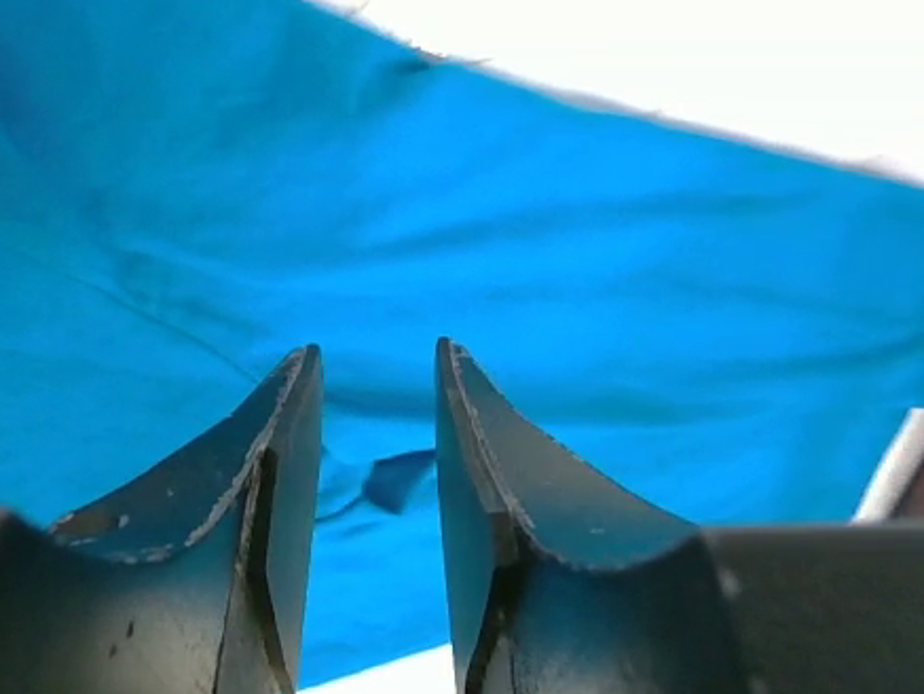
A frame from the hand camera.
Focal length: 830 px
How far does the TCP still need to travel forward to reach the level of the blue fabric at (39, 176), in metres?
0.039 metres

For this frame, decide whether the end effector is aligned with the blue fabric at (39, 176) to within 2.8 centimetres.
no

